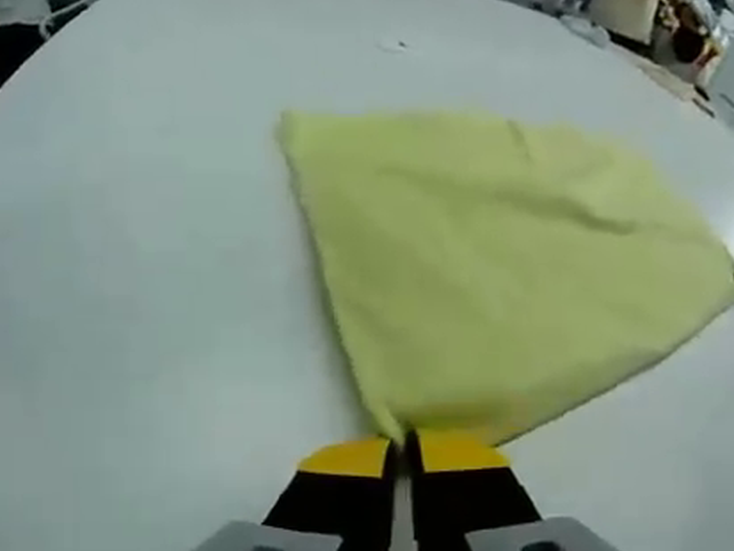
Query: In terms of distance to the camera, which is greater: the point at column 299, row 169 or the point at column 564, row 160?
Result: the point at column 564, row 160
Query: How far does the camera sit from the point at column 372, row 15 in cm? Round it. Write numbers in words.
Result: forty-two centimetres
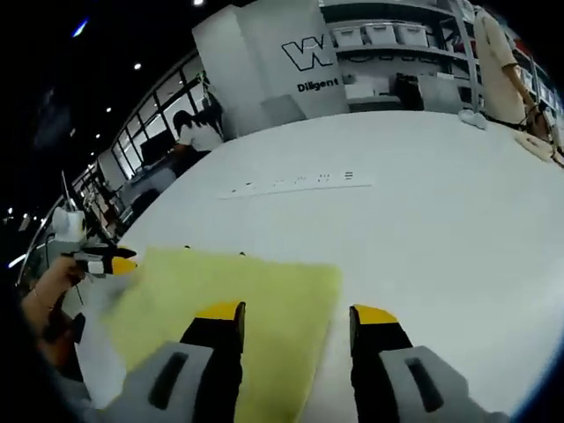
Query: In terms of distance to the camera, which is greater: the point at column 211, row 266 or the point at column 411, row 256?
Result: the point at column 211, row 266
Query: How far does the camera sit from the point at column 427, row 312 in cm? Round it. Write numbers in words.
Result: ten centimetres
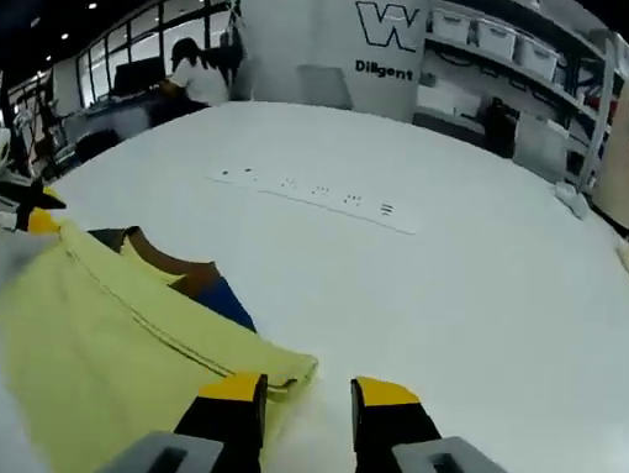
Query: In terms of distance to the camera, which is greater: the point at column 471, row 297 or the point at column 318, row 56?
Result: the point at column 318, row 56
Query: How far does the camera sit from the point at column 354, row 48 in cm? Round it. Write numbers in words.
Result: one hundred ninety centimetres
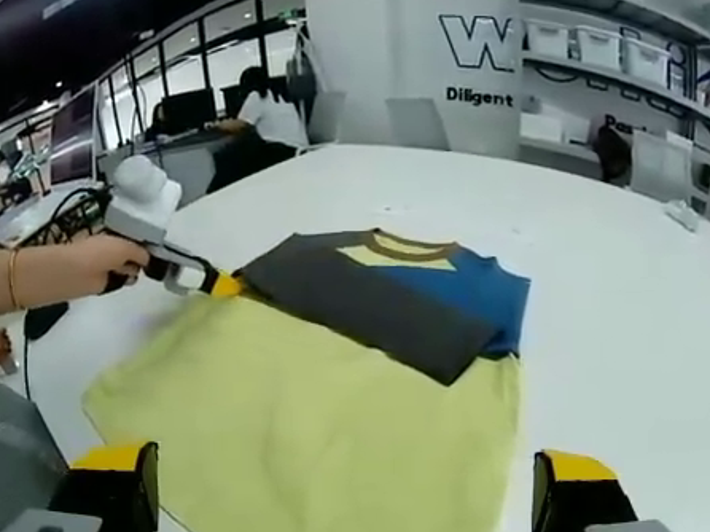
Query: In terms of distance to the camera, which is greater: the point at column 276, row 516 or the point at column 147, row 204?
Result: the point at column 147, row 204
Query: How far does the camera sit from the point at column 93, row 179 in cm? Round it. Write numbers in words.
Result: fifty-four centimetres
